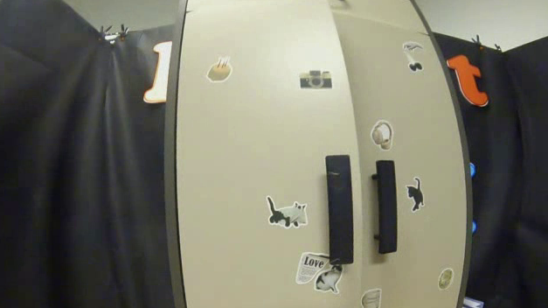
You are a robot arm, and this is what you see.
Where along the depth axis is the cabinet seen at (309, 195), counting from the camera? [centimetres] Answer: About 24.7 cm
i need the depth for the surface at (160, 97)
[centimetres] Answer: About 65.3 cm
Okay, the surface at (249, 266) versus the surface at (336, 81): which one's closer to the camera? Answer: The surface at (249, 266)
Can you see whether the surface at (267, 292) or the surface at (256, 118) is farther from the camera? Answer: The surface at (256, 118)
